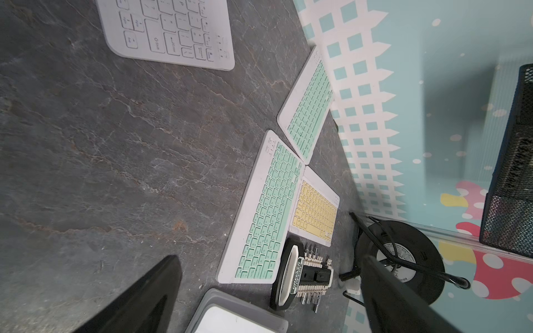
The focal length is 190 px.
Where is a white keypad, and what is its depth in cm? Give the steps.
Location: (172, 32)
Edge pixels: (104, 35), (231, 35)
Size in pixels = 231 - 104 = 127 px
Actual size ≈ 15.0 cm
Depth = focal length · actual size / size in pixels = 190 · 15.0 / 127 = 22.4 cm
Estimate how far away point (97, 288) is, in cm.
17.5
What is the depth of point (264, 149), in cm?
33.3
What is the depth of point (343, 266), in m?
0.68
